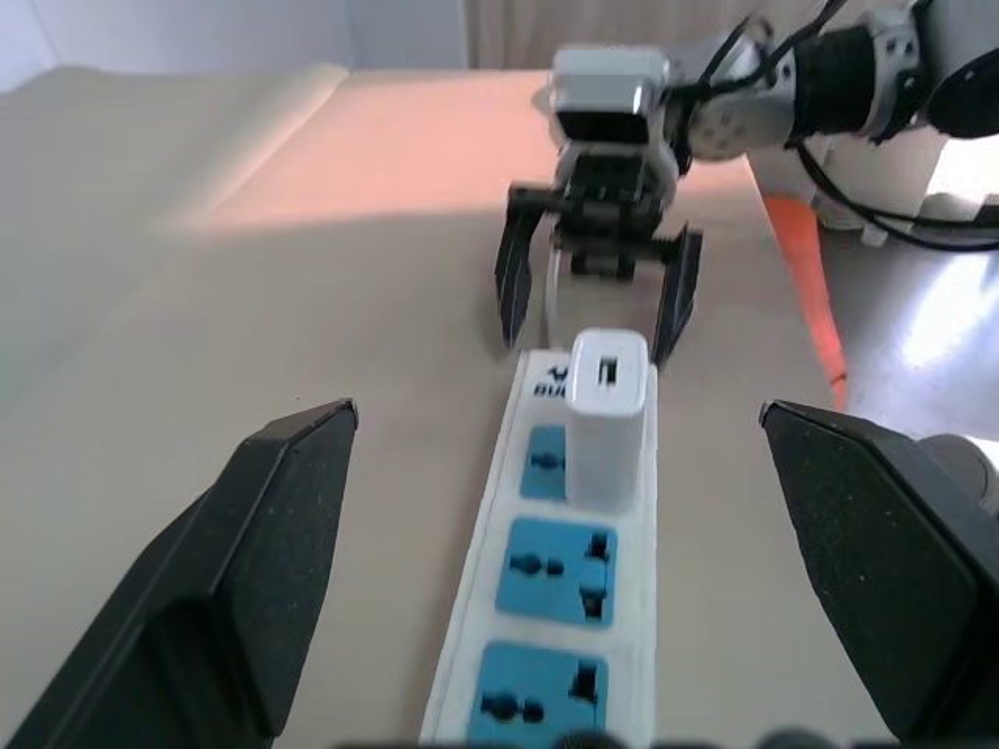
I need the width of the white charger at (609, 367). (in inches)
0.9 inches
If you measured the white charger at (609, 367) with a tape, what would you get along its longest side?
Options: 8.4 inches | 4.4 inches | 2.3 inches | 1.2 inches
2.3 inches
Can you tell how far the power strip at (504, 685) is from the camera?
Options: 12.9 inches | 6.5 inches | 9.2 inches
6.5 inches
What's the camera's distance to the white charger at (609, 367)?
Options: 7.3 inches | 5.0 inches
7.3 inches
